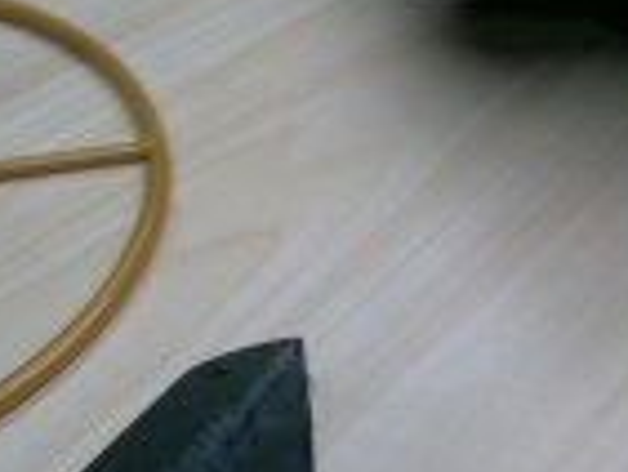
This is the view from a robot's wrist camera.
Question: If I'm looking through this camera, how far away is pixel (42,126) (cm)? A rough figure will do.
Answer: Around 26 centimetres.

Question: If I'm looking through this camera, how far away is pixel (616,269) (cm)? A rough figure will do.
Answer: Around 22 centimetres.

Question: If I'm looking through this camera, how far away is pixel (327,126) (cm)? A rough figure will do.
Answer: Around 26 centimetres.

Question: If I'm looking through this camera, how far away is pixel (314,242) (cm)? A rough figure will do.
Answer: Around 23 centimetres.

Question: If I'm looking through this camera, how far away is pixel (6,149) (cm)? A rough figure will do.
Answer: Around 26 centimetres.

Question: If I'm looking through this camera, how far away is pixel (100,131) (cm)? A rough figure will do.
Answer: Around 26 centimetres.

